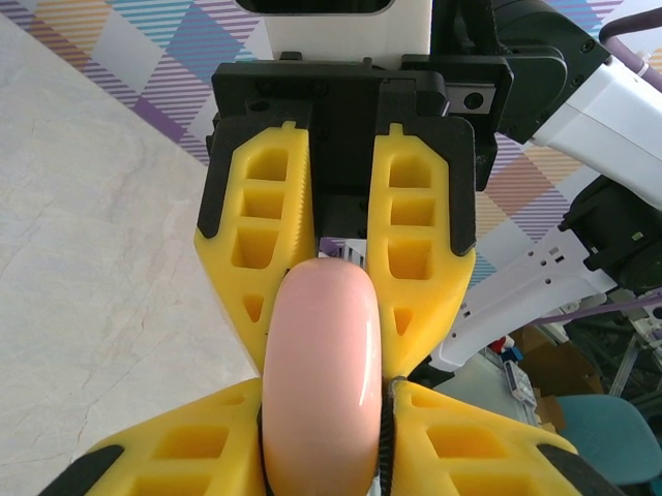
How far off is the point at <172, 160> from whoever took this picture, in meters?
0.594 meters

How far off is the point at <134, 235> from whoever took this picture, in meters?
0.469 meters

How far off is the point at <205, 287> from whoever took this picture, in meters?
0.494 meters

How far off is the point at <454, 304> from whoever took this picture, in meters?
0.092 meters

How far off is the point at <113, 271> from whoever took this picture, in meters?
0.423 meters

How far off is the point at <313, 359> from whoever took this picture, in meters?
0.064 meters

